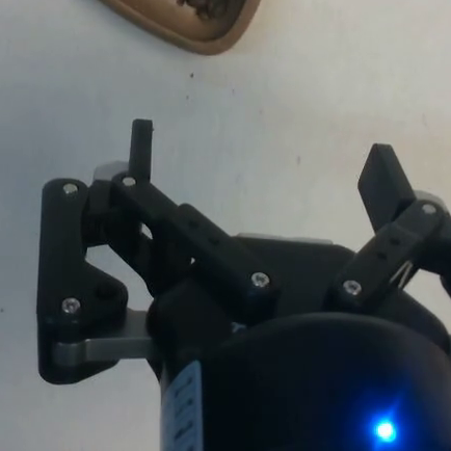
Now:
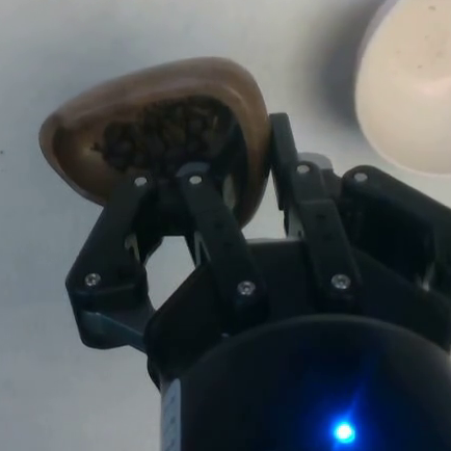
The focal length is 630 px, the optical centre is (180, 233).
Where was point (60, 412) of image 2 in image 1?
[131, 383]
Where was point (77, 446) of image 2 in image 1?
[134, 424]
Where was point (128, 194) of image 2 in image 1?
moved
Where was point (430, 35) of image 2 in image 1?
out of view
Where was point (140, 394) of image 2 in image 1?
hidden
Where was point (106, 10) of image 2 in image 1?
out of view
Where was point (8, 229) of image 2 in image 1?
[162, 163]
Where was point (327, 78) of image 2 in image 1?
out of view
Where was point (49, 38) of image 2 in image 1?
out of view
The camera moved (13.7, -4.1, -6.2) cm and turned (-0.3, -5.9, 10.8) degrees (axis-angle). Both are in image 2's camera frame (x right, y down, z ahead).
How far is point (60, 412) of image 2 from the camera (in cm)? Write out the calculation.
Match in image 1: (131, 383)
Lens distortion: small
Without the rotation = (131, 383) rotated by (0.3, 5.9, -10.8) degrees = (224, 380)
Shift in x = 224 - 60 = 164 px
Pixels from centre = 224 - 180 = 44 px
Depth = (focal length * move right - pixels from centre * move ahead) / shift = (630 * 13.7 - 44 * (-6.2)) / 164 = (8631 - (-272.8)) / 164 = 8903.8 / 164 = 54.3 cm
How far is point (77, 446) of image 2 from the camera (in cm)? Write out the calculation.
Match in image 1: (134, 424)
Lens distortion: small
Without the rotation = (134, 424) rotated by (0.3, 5.9, -10.8) degrees = (235, 420)
Shift in x = 235 - 77 = 158 px
Pixels from centre = 235 - 180 = 55 px
Depth = (focal length * move right - pixels from centre * move ahead) / shift = (630 * 13.7 - 55 * (-6.2)) / 158 = (8631 - (-341)) / 158 = 8972 / 158 = 56.8 cm
